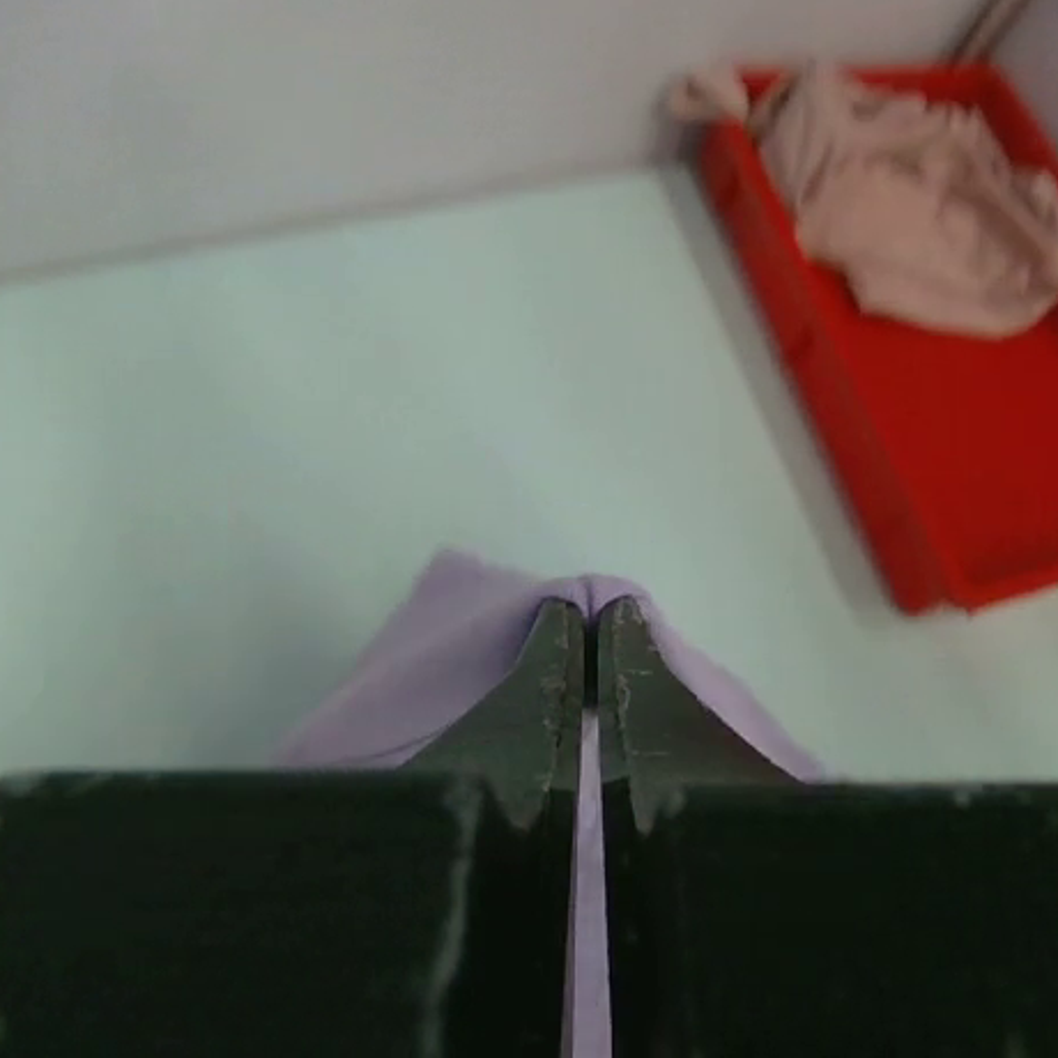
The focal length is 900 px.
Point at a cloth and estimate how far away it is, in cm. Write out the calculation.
Position in the image: (951, 240)
Edge pixels: (787, 79), (1038, 319)
Apparent size = sqrt((1038 - 787)**2 + (319 - 79)**2) = 347 px
True size ~ 28.2 cm
Depth = focal length * true size / apparent size = 900 * 28.2 / 347 = 73.1 cm
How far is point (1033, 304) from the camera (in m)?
0.731
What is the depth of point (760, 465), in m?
0.628
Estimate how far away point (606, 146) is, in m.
0.689
